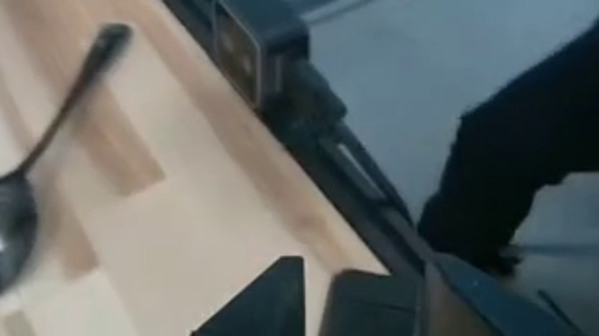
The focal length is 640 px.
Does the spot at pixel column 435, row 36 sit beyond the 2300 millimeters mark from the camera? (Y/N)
N
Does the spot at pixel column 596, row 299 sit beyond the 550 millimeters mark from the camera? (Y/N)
Y
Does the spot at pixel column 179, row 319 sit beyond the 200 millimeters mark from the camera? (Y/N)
Y
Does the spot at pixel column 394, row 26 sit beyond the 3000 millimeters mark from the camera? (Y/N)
N
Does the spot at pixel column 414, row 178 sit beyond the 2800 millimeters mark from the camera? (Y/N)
N
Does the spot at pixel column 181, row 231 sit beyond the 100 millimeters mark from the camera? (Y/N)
Y
